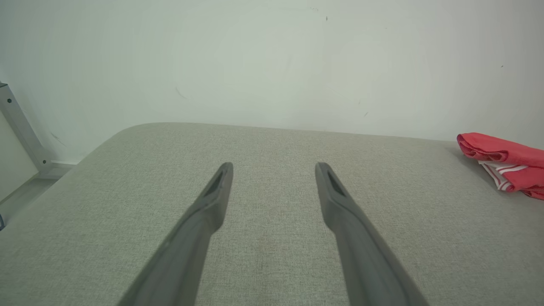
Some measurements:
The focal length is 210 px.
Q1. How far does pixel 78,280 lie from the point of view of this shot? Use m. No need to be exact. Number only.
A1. 0.19

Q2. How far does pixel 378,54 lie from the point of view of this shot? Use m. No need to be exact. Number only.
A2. 0.55

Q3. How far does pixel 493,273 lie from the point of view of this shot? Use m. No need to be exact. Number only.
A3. 0.22

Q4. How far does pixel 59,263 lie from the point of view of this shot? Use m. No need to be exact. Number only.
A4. 0.20

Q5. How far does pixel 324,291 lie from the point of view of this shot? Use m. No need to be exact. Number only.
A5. 0.19

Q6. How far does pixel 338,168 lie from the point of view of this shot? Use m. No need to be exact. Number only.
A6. 0.34

